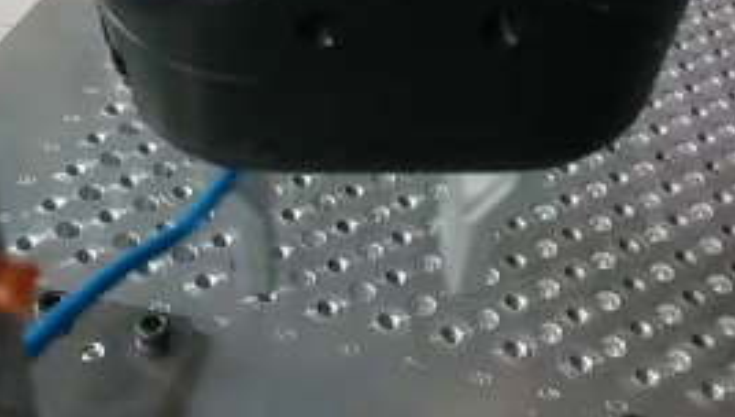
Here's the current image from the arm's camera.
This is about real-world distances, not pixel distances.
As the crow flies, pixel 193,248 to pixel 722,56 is 0.294 m.
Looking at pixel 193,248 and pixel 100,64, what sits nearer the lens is pixel 193,248.
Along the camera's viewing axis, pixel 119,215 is 0.280 m out.
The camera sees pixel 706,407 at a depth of 0.259 m.
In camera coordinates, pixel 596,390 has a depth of 0.257 m.
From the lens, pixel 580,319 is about 0.280 m away.
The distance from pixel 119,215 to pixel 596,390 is 0.164 m.
